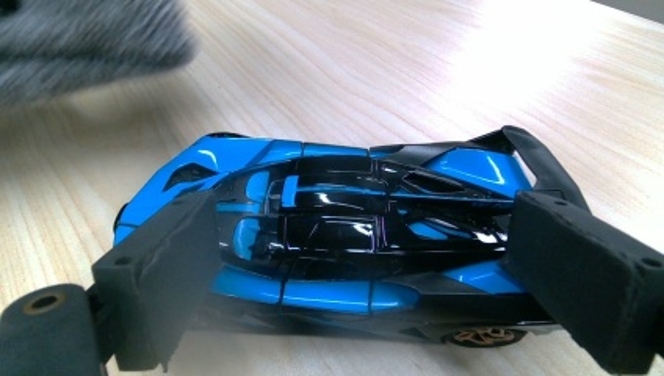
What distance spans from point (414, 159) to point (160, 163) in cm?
11.3

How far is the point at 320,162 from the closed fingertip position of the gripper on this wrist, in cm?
2.1

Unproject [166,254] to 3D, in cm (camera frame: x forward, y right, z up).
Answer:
(6.4, -3.1, -1.3)

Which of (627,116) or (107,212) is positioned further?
(627,116)

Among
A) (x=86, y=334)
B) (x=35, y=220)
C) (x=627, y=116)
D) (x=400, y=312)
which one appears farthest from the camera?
(x=627, y=116)

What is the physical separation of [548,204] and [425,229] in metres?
0.032

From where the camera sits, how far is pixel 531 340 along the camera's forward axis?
4.21 inches

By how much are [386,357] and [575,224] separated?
66 mm

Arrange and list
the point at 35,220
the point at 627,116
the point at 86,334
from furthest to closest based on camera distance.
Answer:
1. the point at 627,116
2. the point at 35,220
3. the point at 86,334

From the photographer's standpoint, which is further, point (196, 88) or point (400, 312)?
point (196, 88)

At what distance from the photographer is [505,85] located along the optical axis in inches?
7.68

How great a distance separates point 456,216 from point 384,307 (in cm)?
3.4

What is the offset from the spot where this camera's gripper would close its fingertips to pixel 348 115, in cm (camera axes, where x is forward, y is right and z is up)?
(6.4, 0.0, 4.4)

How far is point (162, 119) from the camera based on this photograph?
0.571 feet

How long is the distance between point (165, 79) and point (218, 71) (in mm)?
30

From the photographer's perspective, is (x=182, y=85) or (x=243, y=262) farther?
(x=182, y=85)

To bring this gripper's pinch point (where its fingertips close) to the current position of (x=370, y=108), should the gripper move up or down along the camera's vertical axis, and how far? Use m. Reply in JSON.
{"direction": "up", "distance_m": 0.048}

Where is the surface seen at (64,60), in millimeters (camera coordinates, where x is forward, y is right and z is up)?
(128, -101, 48)

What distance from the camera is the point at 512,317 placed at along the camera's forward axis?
0.083m

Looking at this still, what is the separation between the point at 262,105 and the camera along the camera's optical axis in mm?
181

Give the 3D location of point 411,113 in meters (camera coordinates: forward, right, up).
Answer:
(0.178, 0.042, 0.039)

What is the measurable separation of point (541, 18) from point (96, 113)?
0.984 feet

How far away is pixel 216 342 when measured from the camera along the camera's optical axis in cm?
10.6

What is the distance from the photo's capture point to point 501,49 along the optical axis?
0.220 m

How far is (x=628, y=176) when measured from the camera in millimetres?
151

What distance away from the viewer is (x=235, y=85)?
0.193m

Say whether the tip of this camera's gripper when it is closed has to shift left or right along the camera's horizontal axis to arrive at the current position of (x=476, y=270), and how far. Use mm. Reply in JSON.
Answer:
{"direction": "right", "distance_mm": 31}
